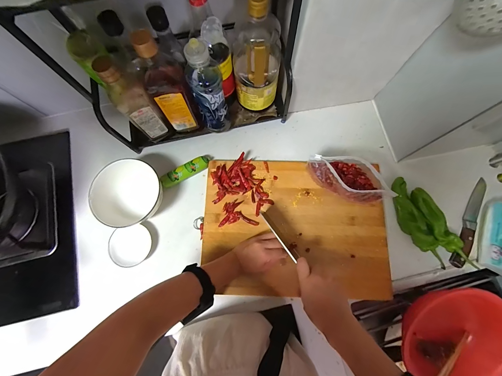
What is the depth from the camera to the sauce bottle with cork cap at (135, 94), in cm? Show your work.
Edges: (98, 55), (159, 140)
Physical size across the line of sight ≈ 21.0 cm
Apparent size = √((159 - 98)² + (140 - 55)²) = 105 px
Focal length ≈ 230 px
Depth = focal length · physical size / apparent size = 230 · 21.0 / 105 = 46.0 cm
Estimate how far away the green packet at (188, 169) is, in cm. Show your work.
Edges: (161, 183), (210, 158)
Physical size across the line of sight ≈ 13.7 cm
Apparent size = √((210 - 161)² + (183 - 158)²) = 55 px
Depth = focal length · physical size / apparent size = 230 · 13.7 / 55 = 57.3 cm
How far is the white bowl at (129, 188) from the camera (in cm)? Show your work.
Edges: (88, 193), (162, 193)
Physical size across the line of sight ≈ 17.2 cm
Apparent size = 162 - 88 = 74 px
Depth = focal length · physical size / apparent size = 230 · 17.2 / 74 = 53.5 cm
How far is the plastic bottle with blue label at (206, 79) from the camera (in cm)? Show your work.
Edges: (188, 40), (226, 131)
Physical size across the line of sight ≈ 20.9 cm
Apparent size = √((226 - 188)² + (131 - 40)²) = 99 px
Depth = focal length · physical size / apparent size = 230 · 20.9 / 99 = 48.6 cm
